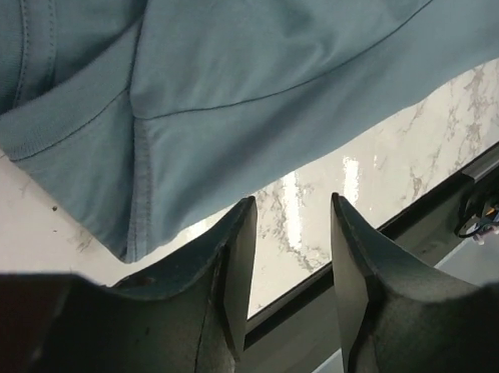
The blue-grey cloth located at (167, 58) — left of the gripper or not?
Yes.

What distance is the blue-grey cloth from the camera at?
18.0 centimeters.

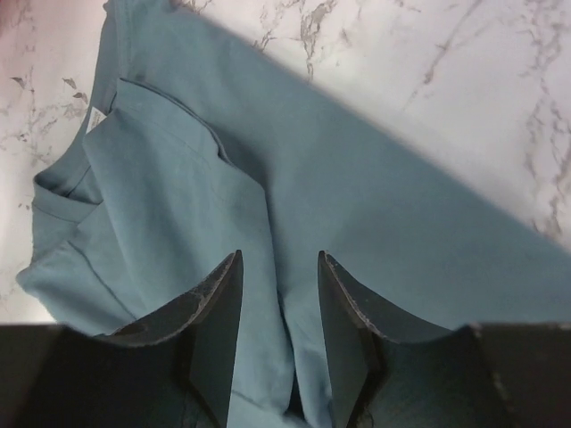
The blue-grey cloth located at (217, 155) — left of the gripper or not?
Yes.

What distance is the blue-grey cloth from the camera at?
22.3 centimeters.

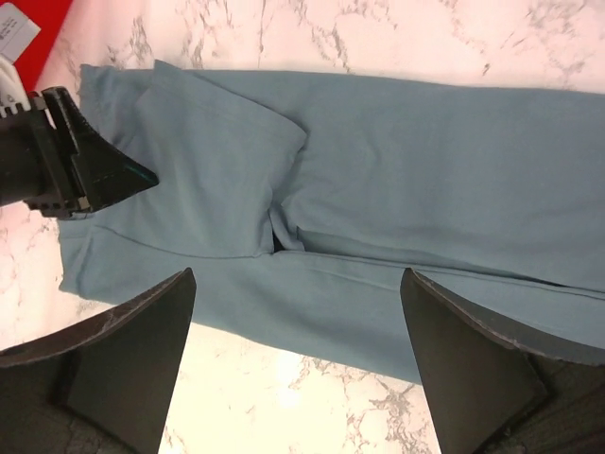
The blue-grey cloth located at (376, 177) — left of the gripper or not?
No.

What distance is the blue-grey cloth from the camera at?
32.4 centimeters.

